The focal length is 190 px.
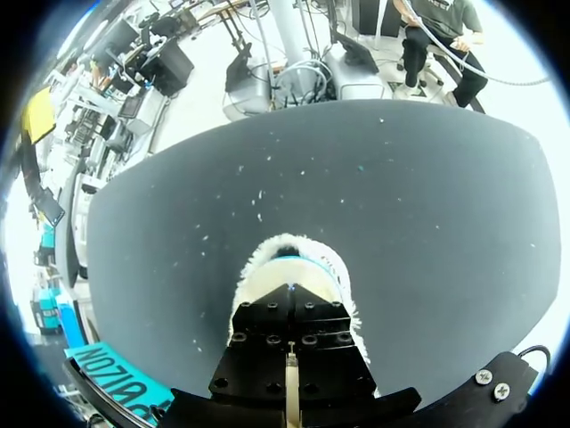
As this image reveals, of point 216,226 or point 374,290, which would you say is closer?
point 374,290

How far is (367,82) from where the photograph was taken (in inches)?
24.83

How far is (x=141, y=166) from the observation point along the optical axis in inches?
9.16

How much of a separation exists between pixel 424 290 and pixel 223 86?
5.706ft

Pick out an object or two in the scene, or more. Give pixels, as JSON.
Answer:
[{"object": "shoe", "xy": [289, 262]}]

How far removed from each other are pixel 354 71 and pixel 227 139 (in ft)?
2.764

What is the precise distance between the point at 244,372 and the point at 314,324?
0.037 meters

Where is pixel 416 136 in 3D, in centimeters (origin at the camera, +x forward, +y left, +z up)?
(15.1, -13.2, 8.6)

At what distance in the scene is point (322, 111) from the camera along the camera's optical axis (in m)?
0.176

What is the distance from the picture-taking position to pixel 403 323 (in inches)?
5.08

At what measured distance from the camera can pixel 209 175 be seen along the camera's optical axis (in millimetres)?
191

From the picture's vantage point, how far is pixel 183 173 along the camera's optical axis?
20.2 centimetres

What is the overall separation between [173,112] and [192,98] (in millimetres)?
238

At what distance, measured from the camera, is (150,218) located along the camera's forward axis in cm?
20.5

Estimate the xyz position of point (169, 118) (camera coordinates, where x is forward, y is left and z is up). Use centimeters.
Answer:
(130.3, 112.7, 94.2)

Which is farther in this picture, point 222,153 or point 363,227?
point 222,153

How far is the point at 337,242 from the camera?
0.154 m
